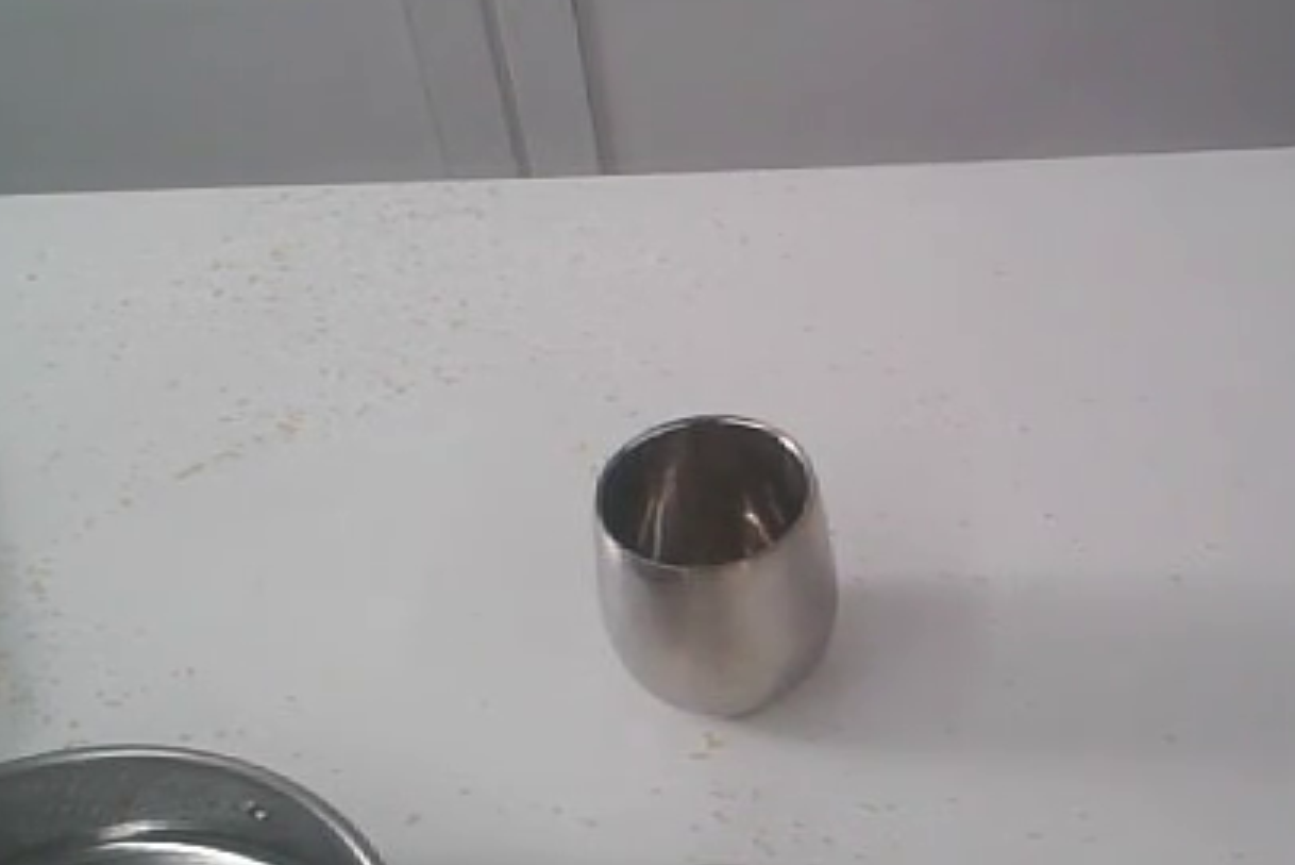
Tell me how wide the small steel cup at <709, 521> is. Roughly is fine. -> about 7 centimetres
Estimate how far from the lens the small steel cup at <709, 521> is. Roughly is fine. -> about 50 centimetres
